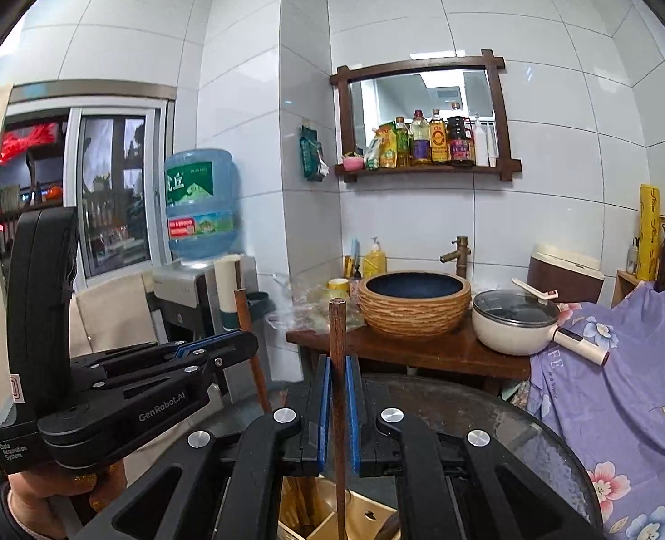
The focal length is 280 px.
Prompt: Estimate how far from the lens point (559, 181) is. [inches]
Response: 30.4 inches

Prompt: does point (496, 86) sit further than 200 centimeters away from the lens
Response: No

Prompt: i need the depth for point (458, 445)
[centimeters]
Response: 6.2 centimeters

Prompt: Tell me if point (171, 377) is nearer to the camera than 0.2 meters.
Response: Yes

